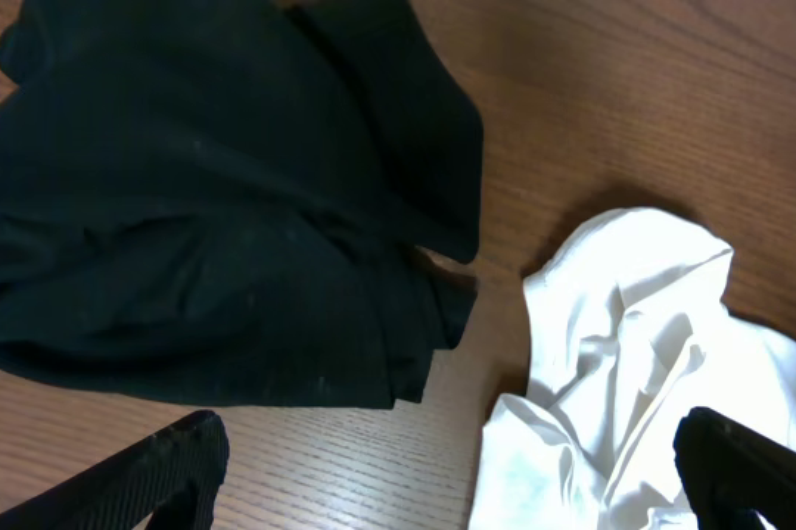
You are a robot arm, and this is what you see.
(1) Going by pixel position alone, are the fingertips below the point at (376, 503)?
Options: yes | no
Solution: no
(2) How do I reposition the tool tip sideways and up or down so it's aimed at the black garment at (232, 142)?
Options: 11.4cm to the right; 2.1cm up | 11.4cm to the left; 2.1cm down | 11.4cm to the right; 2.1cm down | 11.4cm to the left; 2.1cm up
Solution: 11.4cm to the left; 2.1cm up
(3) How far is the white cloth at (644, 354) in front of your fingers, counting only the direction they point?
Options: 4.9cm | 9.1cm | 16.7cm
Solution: 16.7cm
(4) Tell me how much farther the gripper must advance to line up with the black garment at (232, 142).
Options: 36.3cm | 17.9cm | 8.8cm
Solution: 17.9cm
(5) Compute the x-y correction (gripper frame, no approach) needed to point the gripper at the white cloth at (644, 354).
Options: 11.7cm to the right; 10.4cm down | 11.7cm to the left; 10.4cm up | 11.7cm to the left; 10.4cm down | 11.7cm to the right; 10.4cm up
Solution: 11.7cm to the right; 10.4cm down
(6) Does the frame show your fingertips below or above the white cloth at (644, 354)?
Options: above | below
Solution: below
